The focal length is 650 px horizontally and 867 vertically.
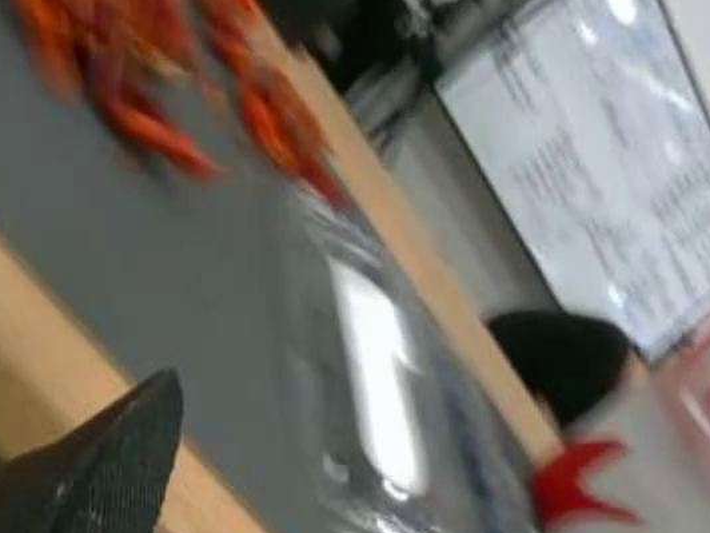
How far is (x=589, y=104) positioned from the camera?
265.2 cm

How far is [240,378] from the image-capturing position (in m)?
0.26

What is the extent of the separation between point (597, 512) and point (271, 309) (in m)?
0.34

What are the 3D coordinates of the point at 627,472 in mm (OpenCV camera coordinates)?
(224, 126, 511)

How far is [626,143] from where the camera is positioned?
2.70 m

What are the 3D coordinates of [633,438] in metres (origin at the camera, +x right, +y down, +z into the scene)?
(0.235, 0.109, 0.526)

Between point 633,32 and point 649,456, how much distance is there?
2.39m

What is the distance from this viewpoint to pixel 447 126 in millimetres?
2893

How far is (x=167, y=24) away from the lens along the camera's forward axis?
339 mm

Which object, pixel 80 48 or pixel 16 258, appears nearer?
pixel 16 258

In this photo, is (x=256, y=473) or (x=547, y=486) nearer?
(x=256, y=473)

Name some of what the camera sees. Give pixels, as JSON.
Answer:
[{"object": "clear lid", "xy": [381, 385]}]

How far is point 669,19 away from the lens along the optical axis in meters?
2.58

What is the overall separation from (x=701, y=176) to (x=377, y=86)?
4.900ft

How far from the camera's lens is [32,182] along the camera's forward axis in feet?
0.72

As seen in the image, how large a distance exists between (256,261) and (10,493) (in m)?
0.25

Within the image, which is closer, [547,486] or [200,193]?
[200,193]

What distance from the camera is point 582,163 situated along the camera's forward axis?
272.7 centimetres
